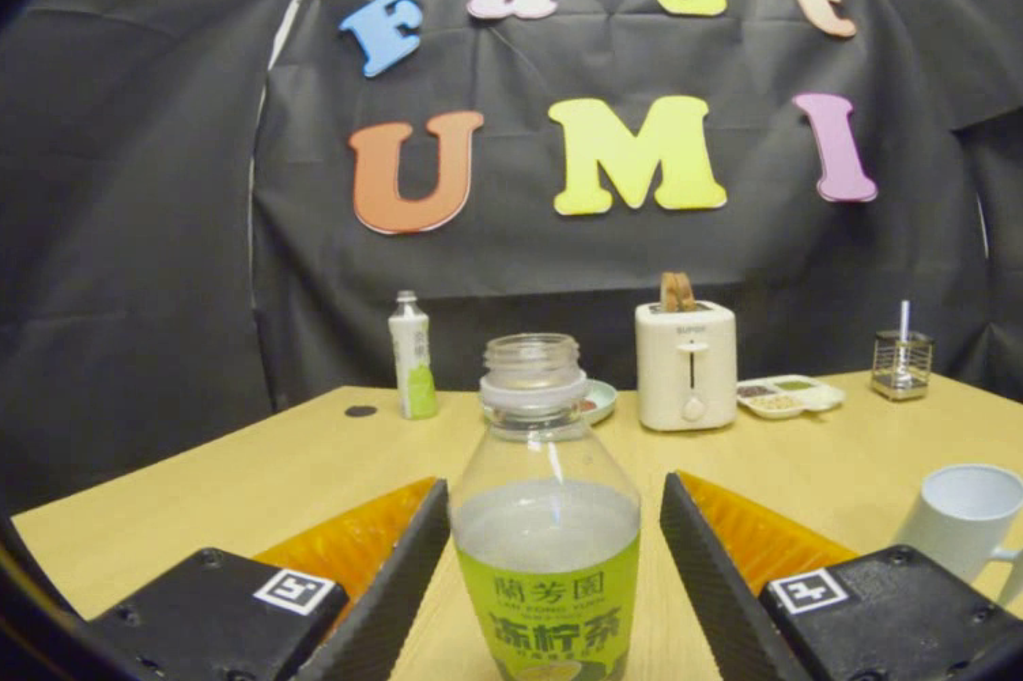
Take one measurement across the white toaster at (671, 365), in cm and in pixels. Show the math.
Actual size: about 12.3 cm
Edges: (636, 367), (736, 364)
Apparent size = sqrt((736 - 636)^2 + (367 - 364)^2) = 100 px
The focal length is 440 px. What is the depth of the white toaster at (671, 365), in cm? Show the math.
Distance = focal length * actual size / apparent size = 440 * 12.3 / 100 = 54.1 cm
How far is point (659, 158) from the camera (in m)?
0.80
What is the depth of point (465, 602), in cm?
21.2
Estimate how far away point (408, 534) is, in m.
0.10
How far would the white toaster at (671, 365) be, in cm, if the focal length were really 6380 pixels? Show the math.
Distance = focal length * actual size / apparent size = 6380 * 12.3 / 100 = 784.7 cm
